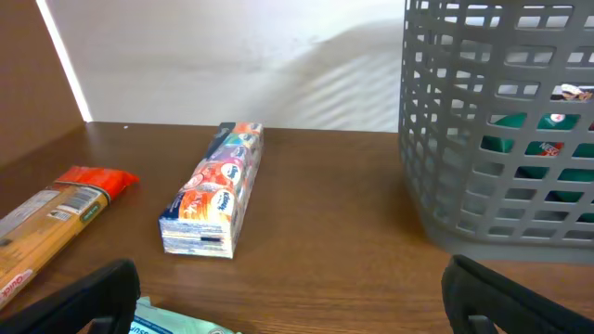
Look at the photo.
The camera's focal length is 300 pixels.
- Up/down to aim the jaws at the pale green wipes packet located at (155, 320) (camera frame): Down
- lateral correction for the long orange-ended packet located at (44, 223): Left: 28.0 cm
- lateral correction for the pale green wipes packet located at (155, 320): Left
- forward distance from the fingertips along the gripper's axis to the long orange-ended packet located at (44, 223): 19.6 cm
- the pale green wipes packet located at (155, 320) approach depth from fingertips: 8.4 cm
